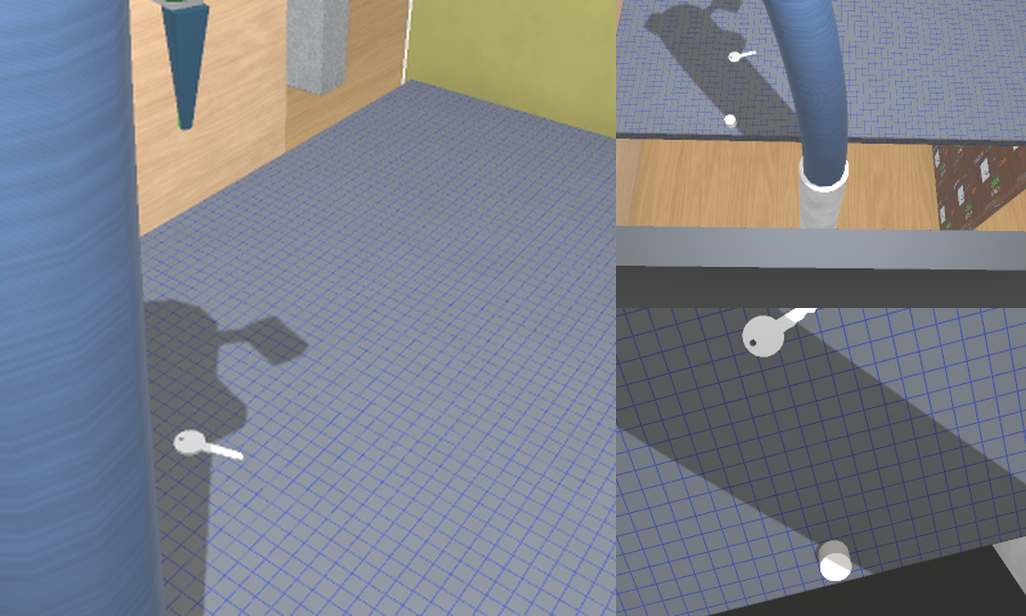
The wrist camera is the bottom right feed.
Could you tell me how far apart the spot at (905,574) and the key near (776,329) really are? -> 0.726m
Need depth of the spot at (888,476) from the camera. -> 0.402m
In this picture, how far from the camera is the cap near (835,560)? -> 0.402m
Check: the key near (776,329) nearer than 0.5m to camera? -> yes
